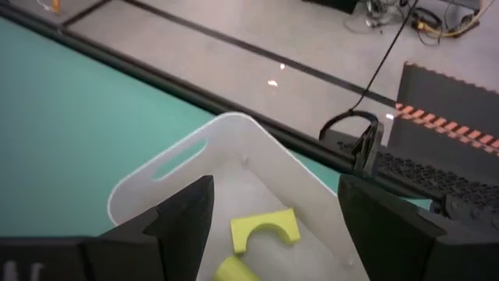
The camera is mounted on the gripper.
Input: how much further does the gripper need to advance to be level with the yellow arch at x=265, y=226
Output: about 10.0 cm
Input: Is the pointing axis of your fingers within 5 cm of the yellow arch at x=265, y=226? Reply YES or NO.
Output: NO
